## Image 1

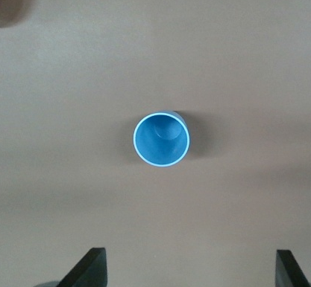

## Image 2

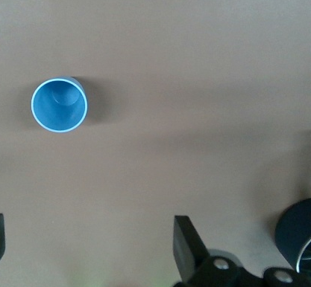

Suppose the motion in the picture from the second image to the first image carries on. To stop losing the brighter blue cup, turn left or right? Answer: right
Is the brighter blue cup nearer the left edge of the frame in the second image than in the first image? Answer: yes
